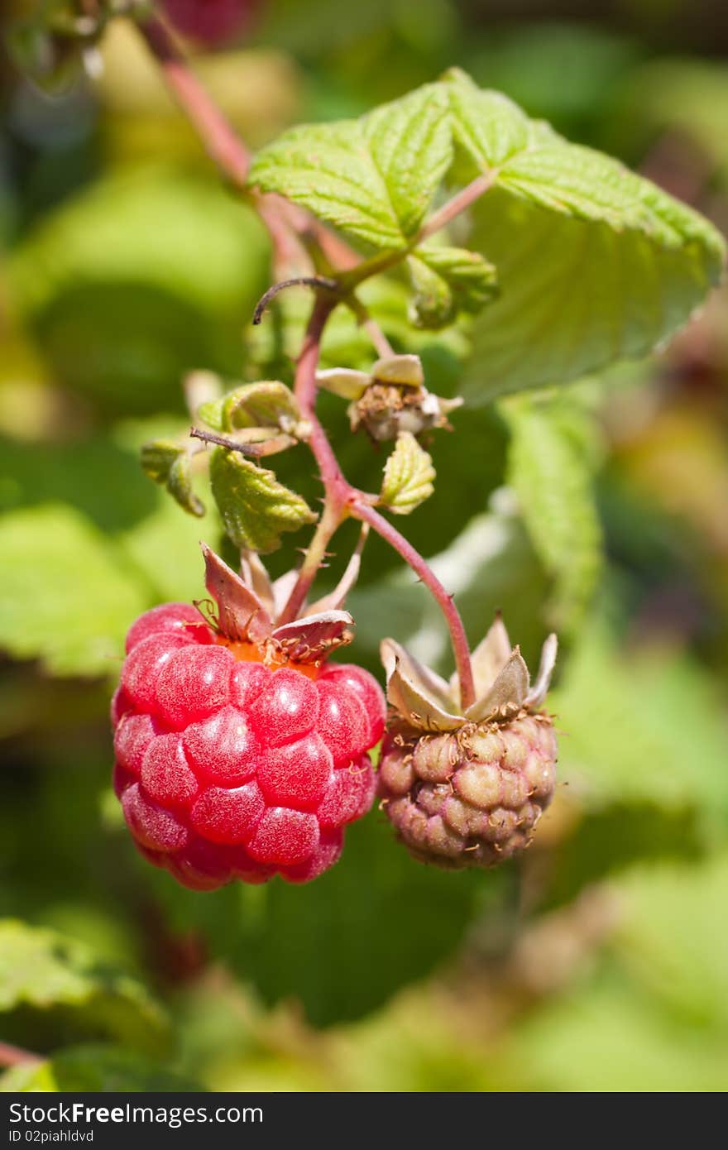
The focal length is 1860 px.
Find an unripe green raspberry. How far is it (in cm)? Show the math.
Pixel: (468, 757)
Edge pixels: (454, 867), (498, 619)
Size in pixels = sqrt((498 - 454)**2 + (867 - 619)**2) = 252 px
Real size ~ 1.7 cm
Depth = focal length * real size / size in pixels = 1860 * 1.7 / 252 = 12.5 cm
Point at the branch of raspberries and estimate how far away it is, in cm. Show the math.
Pixel: (264, 640)
Edge pixels: (153, 20), (332, 861)
Size in pixels = sqrt((332 - 153)**2 + (861 - 20)**2) = 860 px
Real size ~ 5.8 cm
Depth = focal length * real size / size in pixels = 1860 * 5.8 / 860 = 12.5 cm
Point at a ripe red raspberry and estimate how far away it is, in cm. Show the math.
Pixel: (238, 752)
Edge pixels: (126, 663), (342, 835)
Size in pixels = sqrt((342 - 126)**2 + (835 - 663)**2) = 276 px
Real size ~ 1.9 cm
Depth = focal length * real size / size in pixels = 1860 * 1.9 / 276 = 12.8 cm
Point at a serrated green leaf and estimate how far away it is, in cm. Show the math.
Pixel: (567, 248)
Edge pixels: (462, 74), (629, 356)
Size in pixels = sqrt((629 - 462)**2 + (356 - 74)**2) = 328 px
Real size ~ 2.6 cm
Depth = focal length * real size / size in pixels = 1860 * 2.6 / 328 = 14.7 cm
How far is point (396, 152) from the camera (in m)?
0.136
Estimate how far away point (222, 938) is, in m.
0.184
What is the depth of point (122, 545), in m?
0.187
